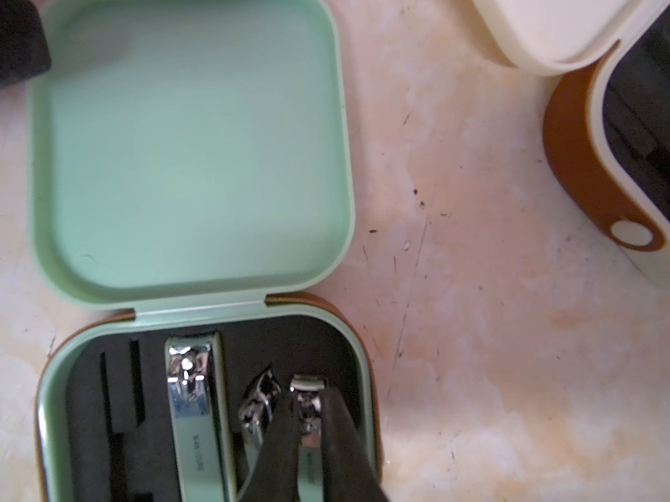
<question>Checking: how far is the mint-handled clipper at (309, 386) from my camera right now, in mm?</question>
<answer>107 millimeters</answer>
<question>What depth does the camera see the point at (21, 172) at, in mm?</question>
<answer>100 millimeters</answer>
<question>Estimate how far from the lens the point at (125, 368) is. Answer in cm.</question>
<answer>9.6 centimeters</answer>
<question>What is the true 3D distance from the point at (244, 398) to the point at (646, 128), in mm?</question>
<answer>185 millimeters</answer>
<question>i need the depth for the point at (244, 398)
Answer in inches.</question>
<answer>4.2 inches</answer>
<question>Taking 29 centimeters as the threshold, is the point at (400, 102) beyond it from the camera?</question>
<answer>no</answer>
